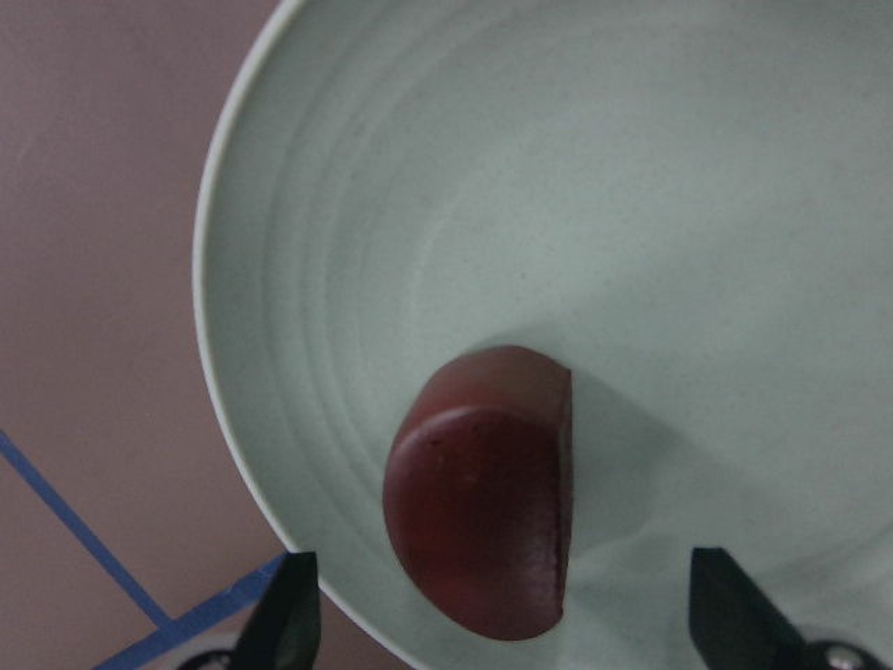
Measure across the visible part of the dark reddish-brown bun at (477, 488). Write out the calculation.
Actual size ≈ 6.4 cm
Endpoints: (477, 351), (477, 634)
Size in the image = 634 - 351 = 283 px
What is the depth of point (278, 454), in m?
0.17
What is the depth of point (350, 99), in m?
0.14
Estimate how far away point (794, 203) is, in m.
0.13
